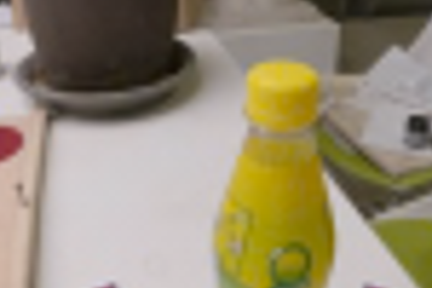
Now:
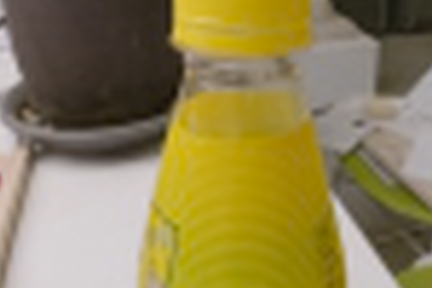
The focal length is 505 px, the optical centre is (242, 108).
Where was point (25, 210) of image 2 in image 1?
[49, 161]
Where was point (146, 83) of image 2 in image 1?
[147, 54]
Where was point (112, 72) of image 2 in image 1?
[120, 45]
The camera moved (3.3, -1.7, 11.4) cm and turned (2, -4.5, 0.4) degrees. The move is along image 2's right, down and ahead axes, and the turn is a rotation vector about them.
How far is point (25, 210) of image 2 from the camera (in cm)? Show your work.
Same point in image 1: (49, 161)
Lens distortion: too large to triangulate
Depth by eye ≈ 45.4 cm
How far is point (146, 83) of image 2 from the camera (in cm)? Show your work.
Same point in image 1: (147, 54)
Lens distortion: small
With the camera's turn undone = (147, 54) rotated by (-2, 4.5, -0.4) degrees = (187, 73)
Parallax in x = 187 − 146 = 41 px
Pixels from centre = 187 − 242 = -55 px
Depth = (focal length × move right − pixels from centre × move ahead) / parallax = (505 × 3.3 − (-55) × 11.4) / 41 = (1666.5 − (-627)) / 41 = 2293.5 / 41 = 55.9 cm
